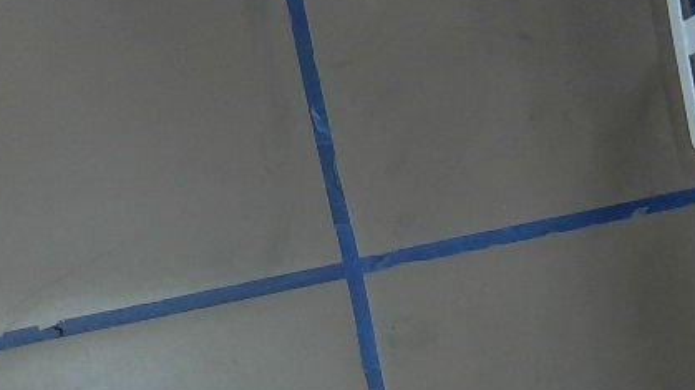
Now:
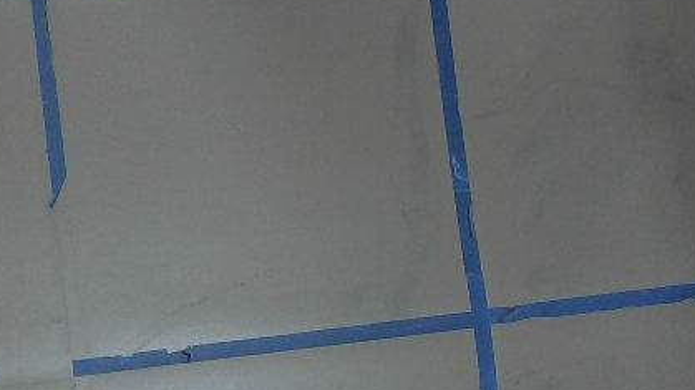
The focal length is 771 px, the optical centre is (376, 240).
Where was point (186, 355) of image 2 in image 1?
[58, 330]
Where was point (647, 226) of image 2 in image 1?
[507, 165]
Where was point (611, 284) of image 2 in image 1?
[476, 224]
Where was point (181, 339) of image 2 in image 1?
[51, 314]
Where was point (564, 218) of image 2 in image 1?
[427, 162]
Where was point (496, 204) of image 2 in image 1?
[359, 154]
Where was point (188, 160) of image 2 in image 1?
[41, 130]
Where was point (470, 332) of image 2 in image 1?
[343, 283]
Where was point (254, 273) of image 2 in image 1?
[121, 241]
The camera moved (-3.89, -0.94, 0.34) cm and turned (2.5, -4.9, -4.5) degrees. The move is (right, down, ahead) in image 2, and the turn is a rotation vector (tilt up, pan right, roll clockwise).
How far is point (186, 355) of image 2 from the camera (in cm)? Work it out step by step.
Match in image 1: (58, 330)
Lens distortion: small
Without the rotation = (58, 330) rotated by (-2.5, 4.9, 4.5) degrees = (124, 339)
Shift in x = 124 − 186 = -62 px
Pixels from centre = 124 − 376 = -252 px
Depth = (focal length × move right − pixels from centre × move ahead) / shift = (771 × (-3.89) − (-252) × 0.34) / (-62) = (-2999.19 − (-85.68)) / (-62) = -2913.51 / (-62) = 47.0 cm
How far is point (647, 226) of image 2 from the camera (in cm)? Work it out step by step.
Match in image 1: (507, 165)
Lens distortion: small
Without the rotation = (507, 165) rotated by (-2.5, 4.9, 4.5) degrees = (580, 211)
Shift in x = 580 − 647 = -67 px
Pixels from centre = 580 − 376 = 204 px
Depth = (focal length × move right − pixels from centre × move ahead) / shift = (771 × (-3.89) − 204 × 0.34) / (-67) = (-2999.19 − 69.36) / (-67) = -3068.55 / (-67) = 45.8 cm
